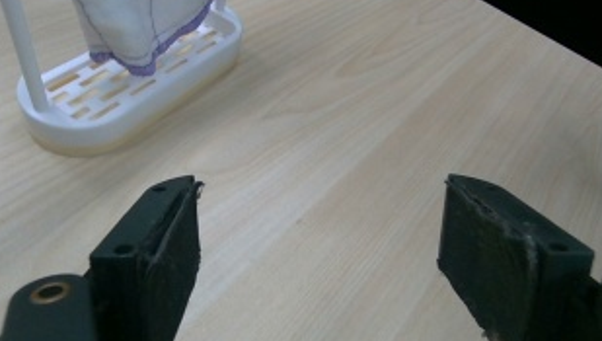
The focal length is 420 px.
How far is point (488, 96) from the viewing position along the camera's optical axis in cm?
38.0

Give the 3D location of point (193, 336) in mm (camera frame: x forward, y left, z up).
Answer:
(194, 50, -77)

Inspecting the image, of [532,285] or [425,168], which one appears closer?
[532,285]

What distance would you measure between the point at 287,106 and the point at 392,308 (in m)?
0.157

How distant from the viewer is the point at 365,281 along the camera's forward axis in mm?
234

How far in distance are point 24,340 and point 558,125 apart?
16.60 inches

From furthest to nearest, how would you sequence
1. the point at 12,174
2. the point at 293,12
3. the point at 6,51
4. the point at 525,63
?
the point at 525,63, the point at 293,12, the point at 6,51, the point at 12,174

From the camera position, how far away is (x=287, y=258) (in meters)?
0.231

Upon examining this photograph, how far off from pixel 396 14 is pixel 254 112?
0.732 feet

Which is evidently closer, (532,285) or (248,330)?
(532,285)

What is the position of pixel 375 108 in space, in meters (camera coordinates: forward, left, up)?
(0.332, -0.057, 0.049)

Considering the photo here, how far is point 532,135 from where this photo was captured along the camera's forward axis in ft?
1.176

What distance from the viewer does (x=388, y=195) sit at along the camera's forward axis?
10.93 inches

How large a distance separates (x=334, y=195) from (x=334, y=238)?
0.102 ft

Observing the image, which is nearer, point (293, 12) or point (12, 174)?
point (12, 174)

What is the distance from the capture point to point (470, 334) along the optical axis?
23.0 cm

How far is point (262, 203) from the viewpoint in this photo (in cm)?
24.8

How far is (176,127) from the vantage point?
0.269m

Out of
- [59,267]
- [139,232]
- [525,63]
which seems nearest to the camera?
[139,232]

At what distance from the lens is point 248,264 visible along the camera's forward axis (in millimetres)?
223

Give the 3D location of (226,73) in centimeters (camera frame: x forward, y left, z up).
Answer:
(31.4, 5.5, 7.3)

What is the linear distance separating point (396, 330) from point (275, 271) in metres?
0.070

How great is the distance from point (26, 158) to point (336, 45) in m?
0.254
